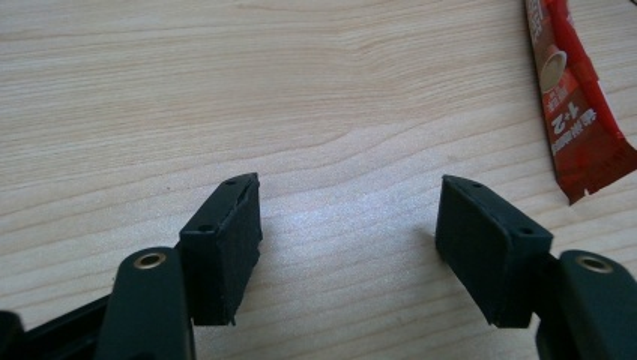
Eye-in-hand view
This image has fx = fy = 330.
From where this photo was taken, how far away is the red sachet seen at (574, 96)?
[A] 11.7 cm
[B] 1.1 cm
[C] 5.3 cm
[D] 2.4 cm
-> [A]
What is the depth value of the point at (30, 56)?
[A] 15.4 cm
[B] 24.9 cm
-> [A]
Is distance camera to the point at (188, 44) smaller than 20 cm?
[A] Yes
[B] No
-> [A]
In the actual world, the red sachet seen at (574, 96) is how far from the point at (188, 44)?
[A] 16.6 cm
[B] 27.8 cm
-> [A]
